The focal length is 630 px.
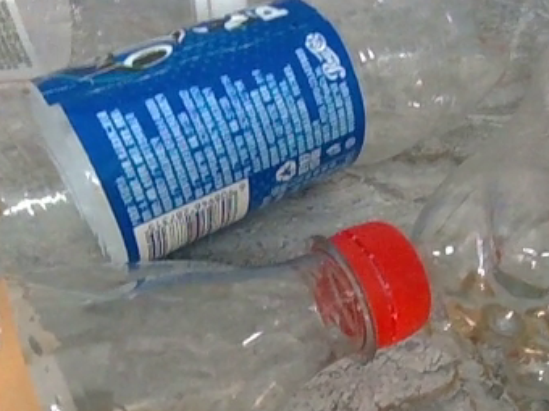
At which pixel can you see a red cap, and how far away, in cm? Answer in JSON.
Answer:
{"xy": [393, 284], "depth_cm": 14.0}

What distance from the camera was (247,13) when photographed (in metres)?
0.185

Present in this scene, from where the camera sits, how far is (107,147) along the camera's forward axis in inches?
6.11

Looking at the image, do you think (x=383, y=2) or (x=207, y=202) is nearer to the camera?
(x=207, y=202)

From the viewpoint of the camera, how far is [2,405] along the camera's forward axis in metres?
0.103

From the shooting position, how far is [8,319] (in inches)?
4.43

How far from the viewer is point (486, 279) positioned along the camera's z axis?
14.8cm

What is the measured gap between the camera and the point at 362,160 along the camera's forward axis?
0.695 feet

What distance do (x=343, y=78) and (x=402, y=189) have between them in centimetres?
5.5

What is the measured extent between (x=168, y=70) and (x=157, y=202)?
0.035 meters

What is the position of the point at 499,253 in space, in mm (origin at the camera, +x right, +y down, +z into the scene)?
(54, 12, 146)

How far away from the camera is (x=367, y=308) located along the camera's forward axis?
0.460 feet

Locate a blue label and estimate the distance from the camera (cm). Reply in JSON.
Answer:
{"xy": [207, 121], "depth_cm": 16.5}

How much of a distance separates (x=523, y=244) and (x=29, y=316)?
0.352ft

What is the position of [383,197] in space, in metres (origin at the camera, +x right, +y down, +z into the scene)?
(0.038, -0.003, 0.215)

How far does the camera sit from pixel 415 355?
174 mm

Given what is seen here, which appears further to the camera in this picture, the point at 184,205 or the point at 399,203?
the point at 399,203

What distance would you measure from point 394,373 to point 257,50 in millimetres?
96
